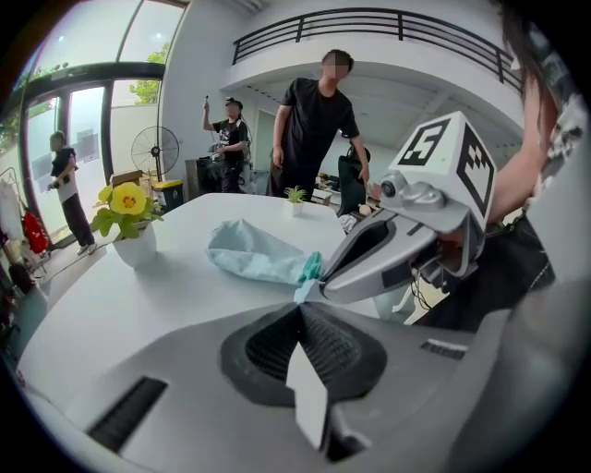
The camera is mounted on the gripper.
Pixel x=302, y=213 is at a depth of 48.6 cm.
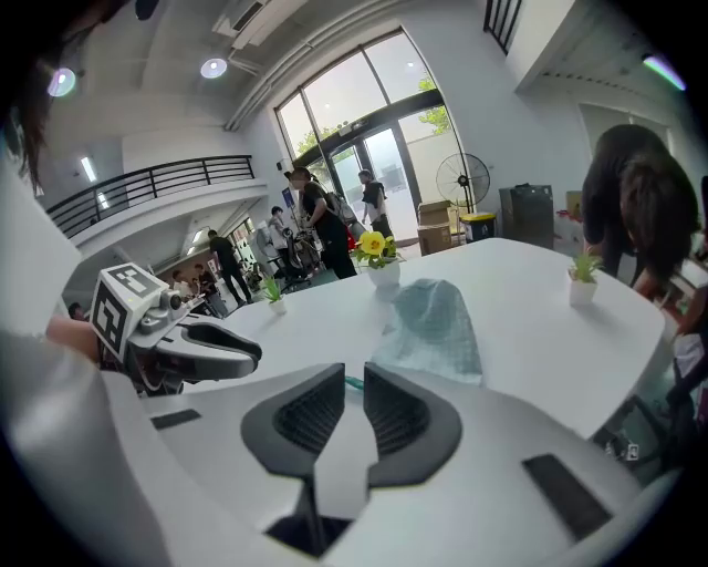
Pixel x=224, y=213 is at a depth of 397.2 cm.
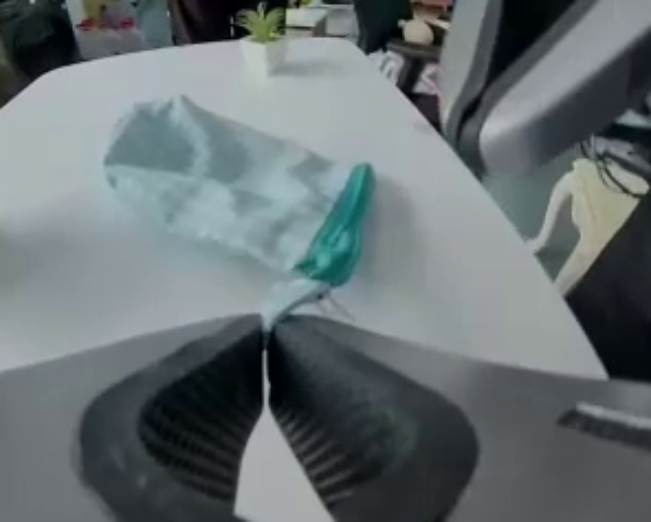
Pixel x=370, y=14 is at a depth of 94.4 cm.
